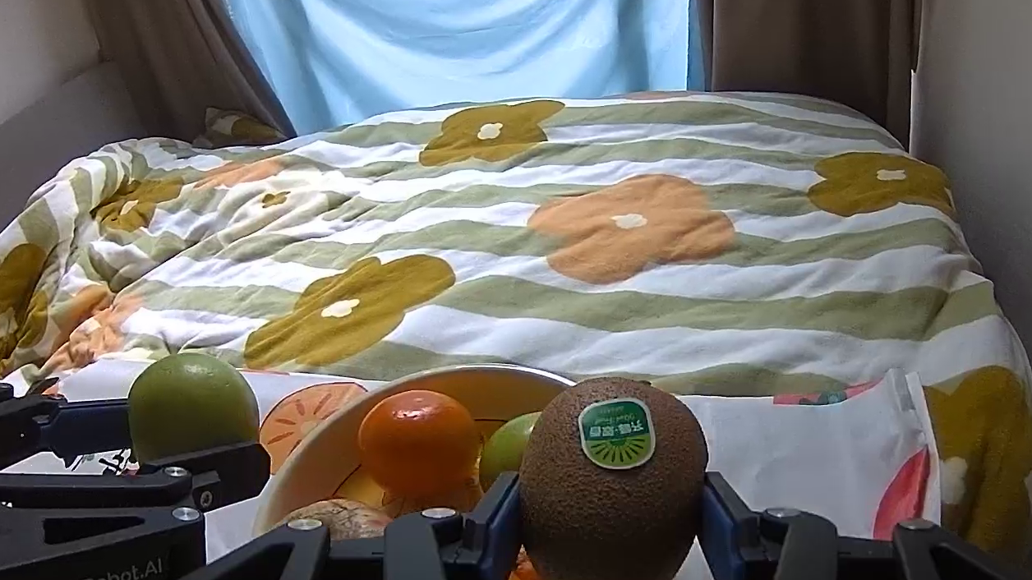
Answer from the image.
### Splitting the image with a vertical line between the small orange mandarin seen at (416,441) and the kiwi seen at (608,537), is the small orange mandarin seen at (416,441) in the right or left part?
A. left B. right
A.

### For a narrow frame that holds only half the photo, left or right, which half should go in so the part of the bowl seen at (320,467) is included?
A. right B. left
B.

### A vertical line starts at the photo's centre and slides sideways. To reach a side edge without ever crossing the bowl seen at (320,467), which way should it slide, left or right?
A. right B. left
A.

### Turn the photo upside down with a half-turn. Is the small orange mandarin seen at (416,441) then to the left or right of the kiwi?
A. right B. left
A.

